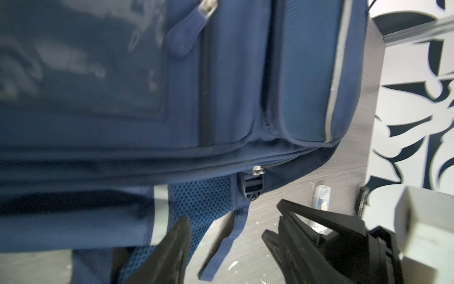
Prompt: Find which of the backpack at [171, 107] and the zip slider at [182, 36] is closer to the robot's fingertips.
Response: The backpack.

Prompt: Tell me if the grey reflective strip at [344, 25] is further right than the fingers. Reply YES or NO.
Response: YES.

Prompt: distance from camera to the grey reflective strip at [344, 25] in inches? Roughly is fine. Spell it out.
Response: Seven inches.

